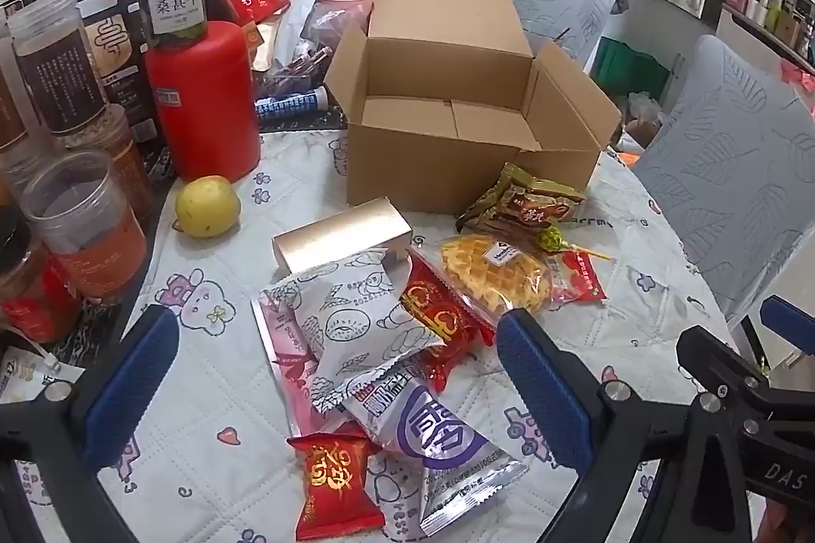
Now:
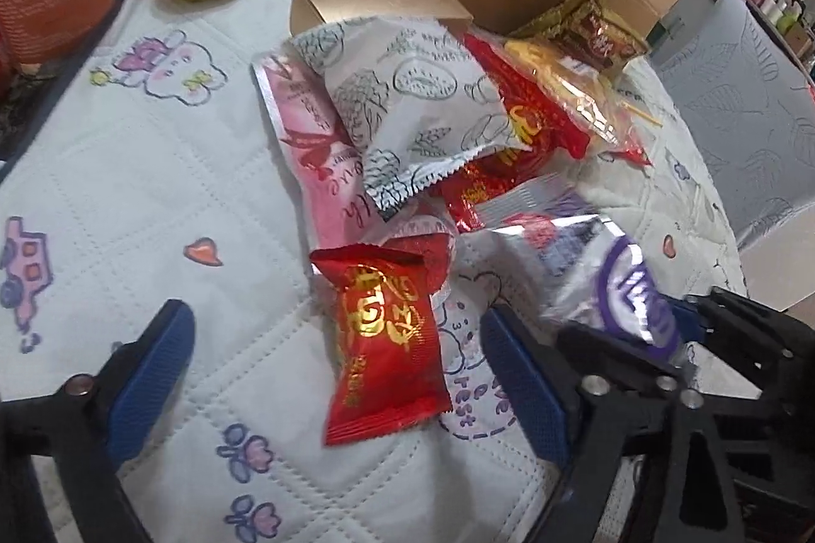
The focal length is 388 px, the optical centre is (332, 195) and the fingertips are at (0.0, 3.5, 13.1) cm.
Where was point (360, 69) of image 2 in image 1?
[311, 315]
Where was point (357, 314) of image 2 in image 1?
[311, 473]
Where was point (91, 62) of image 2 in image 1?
[139, 300]
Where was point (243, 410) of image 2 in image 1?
[251, 523]
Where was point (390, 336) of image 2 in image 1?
[329, 485]
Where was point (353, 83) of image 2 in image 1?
[308, 325]
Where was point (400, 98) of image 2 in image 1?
[329, 342]
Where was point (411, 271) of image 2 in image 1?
[351, 444]
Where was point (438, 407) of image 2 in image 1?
[371, 523]
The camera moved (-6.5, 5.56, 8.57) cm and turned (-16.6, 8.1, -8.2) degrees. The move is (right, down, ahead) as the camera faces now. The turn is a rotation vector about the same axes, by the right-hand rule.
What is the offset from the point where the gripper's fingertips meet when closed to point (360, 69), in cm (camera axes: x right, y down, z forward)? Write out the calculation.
Same point in image 1: (311, 315)
Lens distortion: too large to triangulate
Depth by eye ~ 16.1 cm
Right of the camera ~ 1.2 cm
Down from the camera ~ -5.5 cm
Offset = (right, down, depth) - fingertips = (1.2, -5.5, 16.1) - (0.0, 3.5, 13.1) = (1.2, -9.0, 3.0) cm
Between the fingers? no
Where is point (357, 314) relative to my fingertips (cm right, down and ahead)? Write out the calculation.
Same point in image 1: (311, 473)
Lens distortion: too large to triangulate
Depth by eye ~ 11.9 cm
Right of the camera ~ 0.8 cm
Down from the camera ~ 3.8 cm
Offset = (right, down, depth) - fingertips = (0.8, 3.8, 11.9) - (0.0, 3.5, 13.1) = (0.8, 0.3, -1.2) cm
Between the fingers? yes
